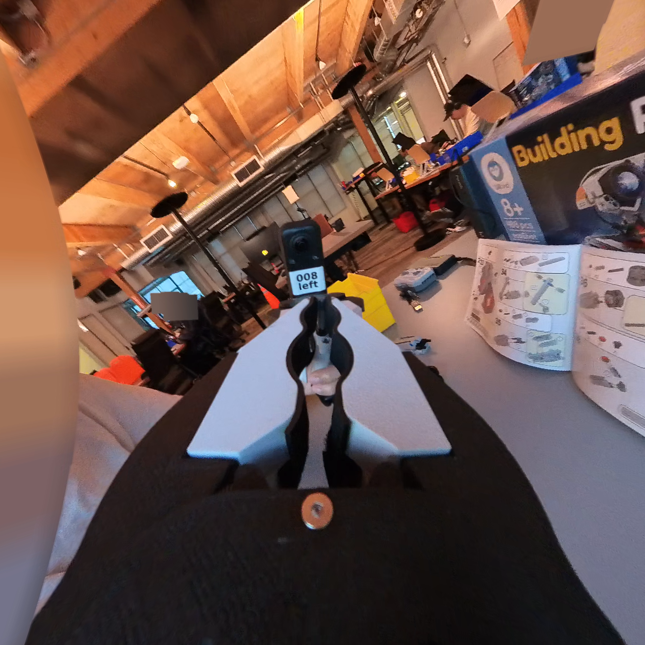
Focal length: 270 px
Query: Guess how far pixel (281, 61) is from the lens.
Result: I'd estimate 4.51 m.
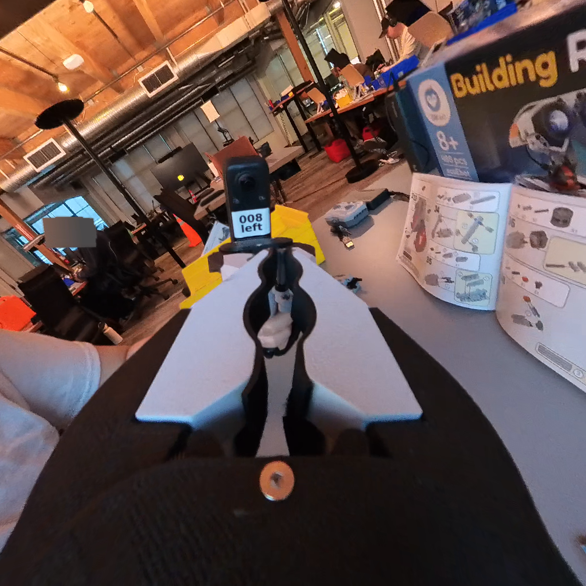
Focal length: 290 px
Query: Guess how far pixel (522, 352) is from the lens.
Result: I'd estimate 0.26 m.
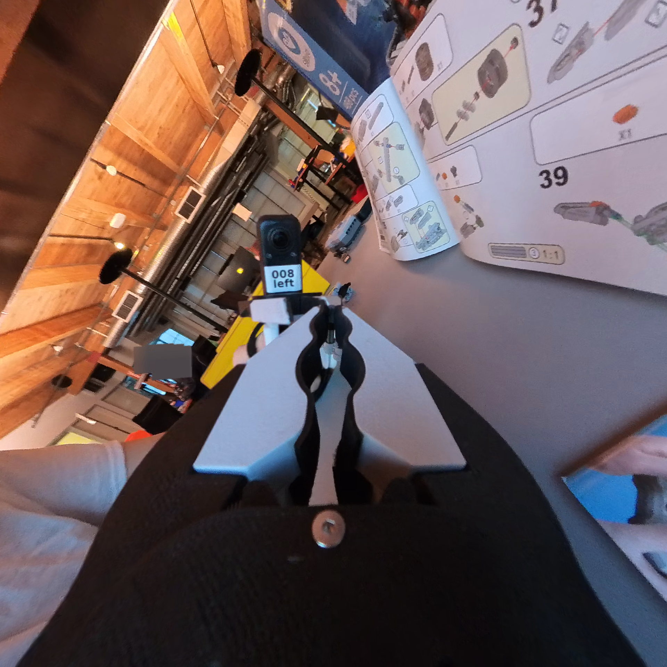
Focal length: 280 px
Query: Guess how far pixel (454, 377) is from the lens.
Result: I'd estimate 0.16 m.
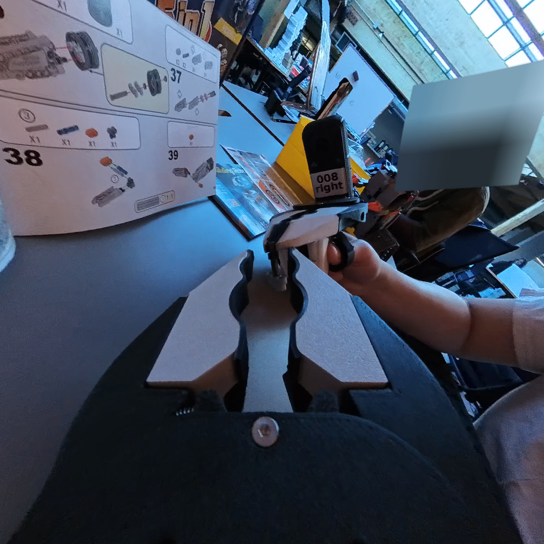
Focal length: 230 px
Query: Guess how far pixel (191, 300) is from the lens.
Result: I'd estimate 0.09 m.
